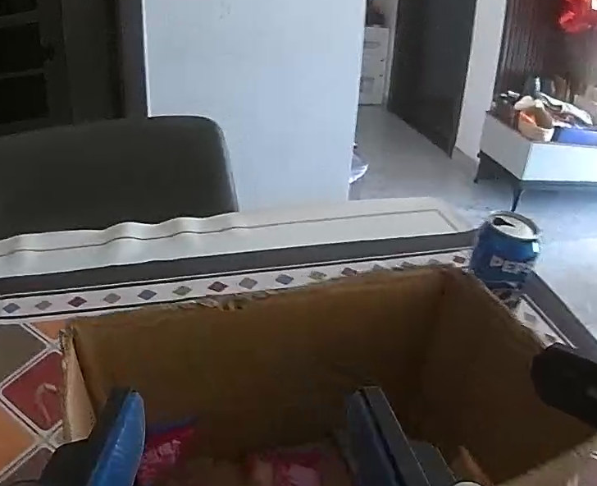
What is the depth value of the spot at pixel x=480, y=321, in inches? Estimated at 11.2 in.
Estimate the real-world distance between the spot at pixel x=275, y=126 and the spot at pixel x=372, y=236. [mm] approx 854 mm
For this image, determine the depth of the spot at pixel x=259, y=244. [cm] Depth: 58.3 cm.
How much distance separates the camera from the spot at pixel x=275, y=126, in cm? Maybe 139.9 cm.
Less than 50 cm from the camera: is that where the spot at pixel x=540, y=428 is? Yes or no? Yes.
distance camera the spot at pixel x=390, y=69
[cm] About 347.8 cm from the camera.
